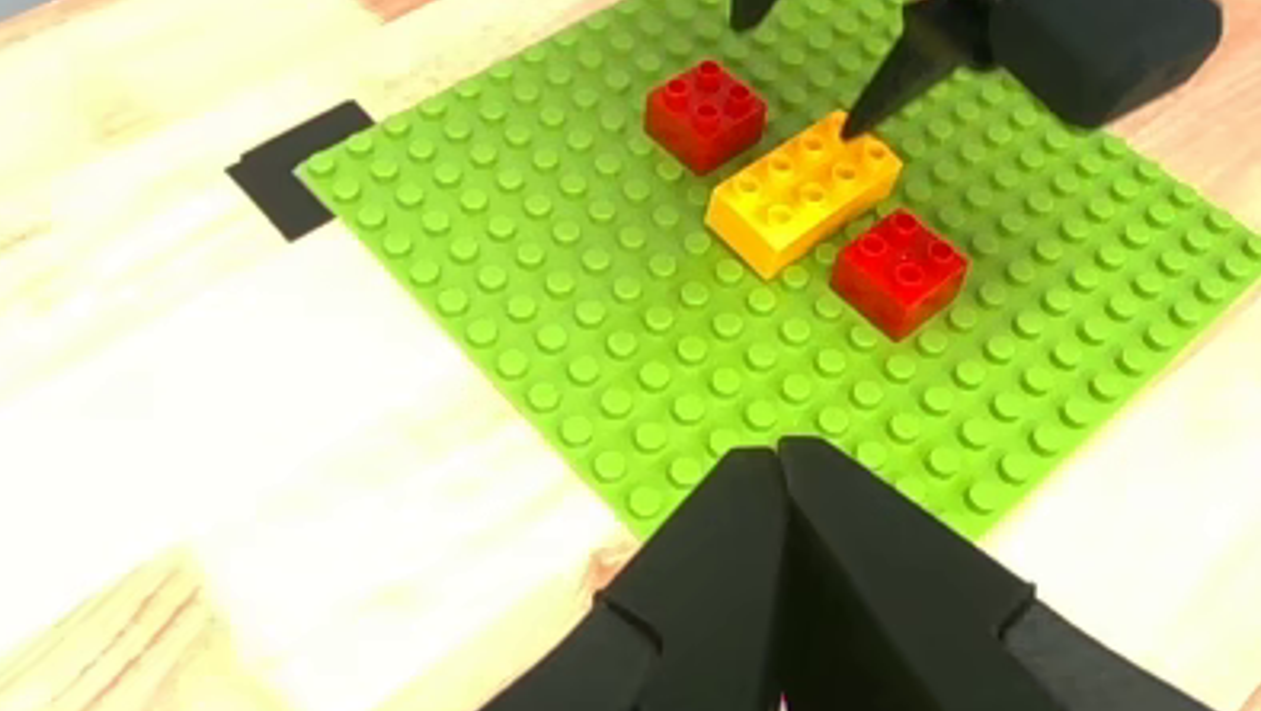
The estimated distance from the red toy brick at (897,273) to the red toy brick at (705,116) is 0.092m.
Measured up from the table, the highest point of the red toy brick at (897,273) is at 0.024m.
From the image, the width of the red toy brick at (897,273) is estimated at 0.035m.
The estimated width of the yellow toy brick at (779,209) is 0.034m.
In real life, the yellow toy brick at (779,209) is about 0.067m long.
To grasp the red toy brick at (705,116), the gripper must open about 0.037m.
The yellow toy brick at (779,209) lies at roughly 0.420m from the camera.
